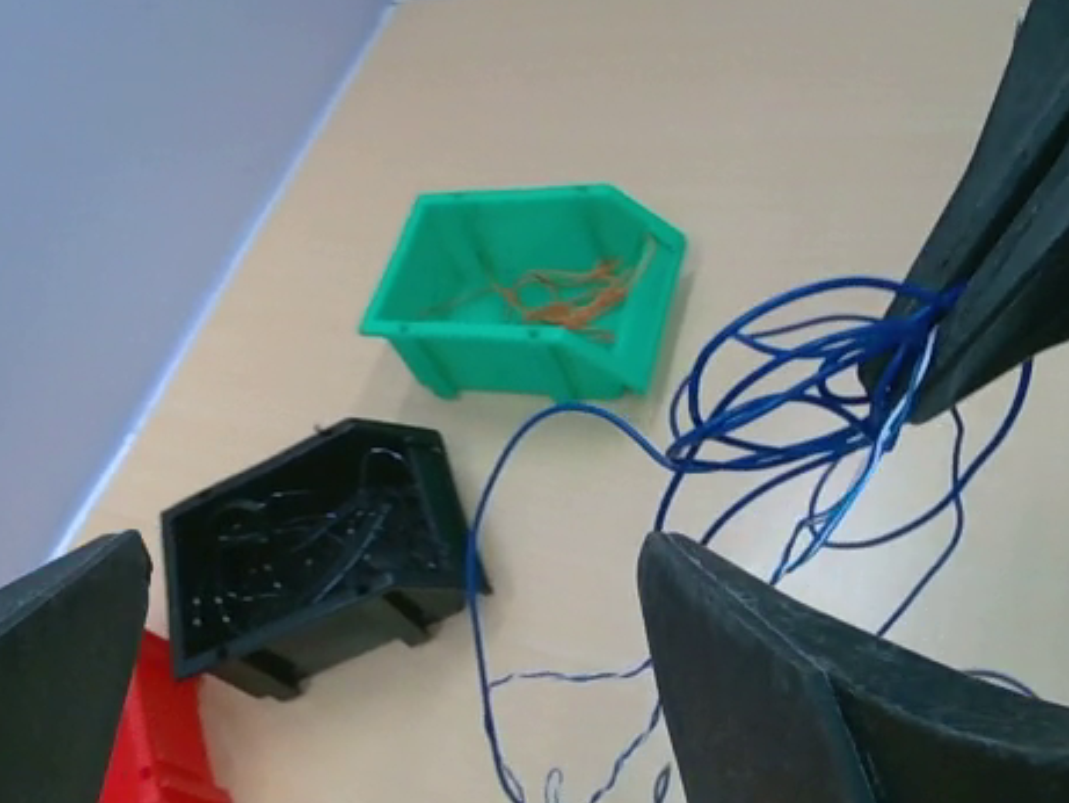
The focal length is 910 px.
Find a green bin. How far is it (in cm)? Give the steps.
Pixel: (469, 244)
Edge pixels: (378, 284), (670, 295)
Size in pixels = √((670 − 378)² + (295 − 284)²) = 292 px
Physical size ≈ 18.6 cm
Depth = focal length × physical size ÷ size in pixels = 910 × 18.6 ÷ 292 = 58.0 cm
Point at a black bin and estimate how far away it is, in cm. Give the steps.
Pixel: (323, 553)
Edge pixels: (169, 623), (457, 500)
Size in pixels = √((457 − 169)² + (623 − 500)²) = 313 px
Physical size ≈ 18.1 cm
Depth = focal length × physical size ÷ size in pixels = 910 × 18.1 ÷ 313 = 52.6 cm
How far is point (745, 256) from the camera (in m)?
0.58
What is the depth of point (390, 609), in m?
0.49
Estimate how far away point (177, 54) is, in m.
0.72
